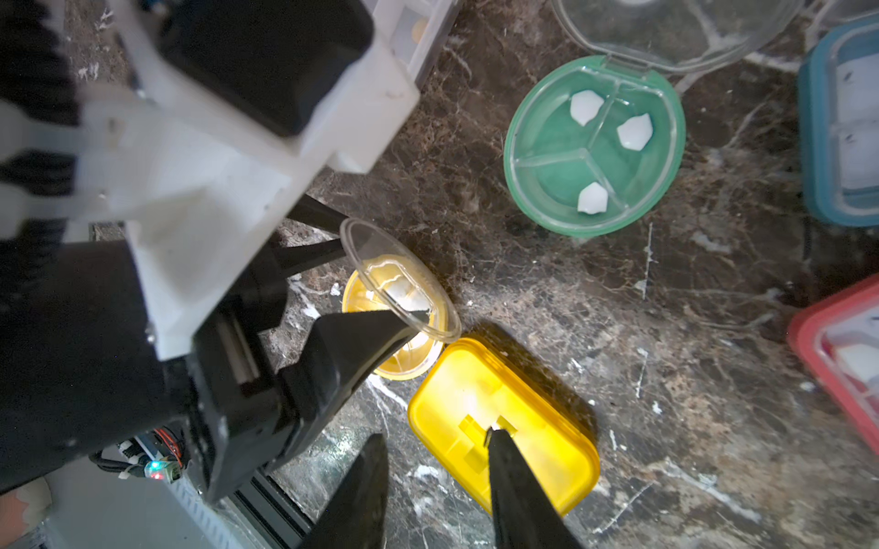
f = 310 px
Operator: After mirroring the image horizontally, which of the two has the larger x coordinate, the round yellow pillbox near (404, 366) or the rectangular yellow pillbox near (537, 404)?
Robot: The round yellow pillbox
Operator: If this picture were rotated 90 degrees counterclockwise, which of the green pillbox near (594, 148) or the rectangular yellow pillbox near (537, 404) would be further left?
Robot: The green pillbox
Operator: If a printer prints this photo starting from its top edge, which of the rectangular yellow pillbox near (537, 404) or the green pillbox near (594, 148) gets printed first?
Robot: The green pillbox
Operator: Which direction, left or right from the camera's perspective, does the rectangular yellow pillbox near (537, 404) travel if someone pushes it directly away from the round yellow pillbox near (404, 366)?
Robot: Right
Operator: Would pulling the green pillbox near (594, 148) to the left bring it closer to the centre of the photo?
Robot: Yes
